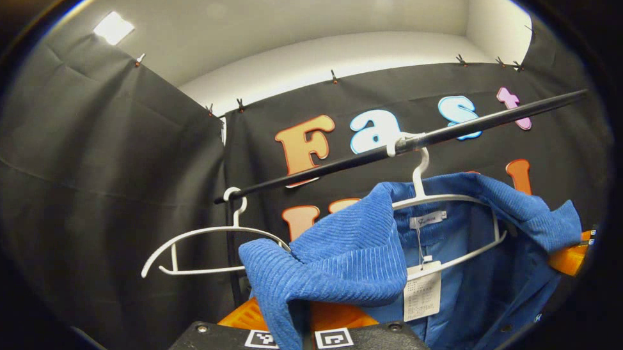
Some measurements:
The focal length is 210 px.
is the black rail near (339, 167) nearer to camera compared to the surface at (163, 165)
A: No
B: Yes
B
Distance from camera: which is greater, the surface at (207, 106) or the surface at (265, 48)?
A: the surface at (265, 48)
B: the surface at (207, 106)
A
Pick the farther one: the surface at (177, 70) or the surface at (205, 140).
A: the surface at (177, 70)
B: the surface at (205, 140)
A
